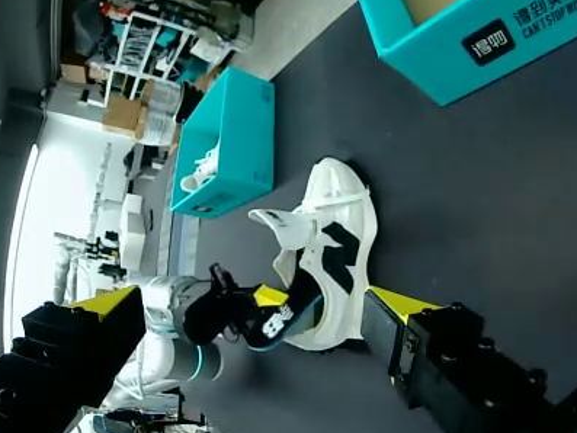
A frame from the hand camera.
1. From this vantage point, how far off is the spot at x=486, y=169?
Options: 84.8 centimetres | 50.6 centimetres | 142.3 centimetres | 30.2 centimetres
30.2 centimetres
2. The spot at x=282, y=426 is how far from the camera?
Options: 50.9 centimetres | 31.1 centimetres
50.9 centimetres
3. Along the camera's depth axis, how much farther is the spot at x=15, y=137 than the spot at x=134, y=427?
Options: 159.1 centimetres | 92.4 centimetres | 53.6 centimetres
159.1 centimetres
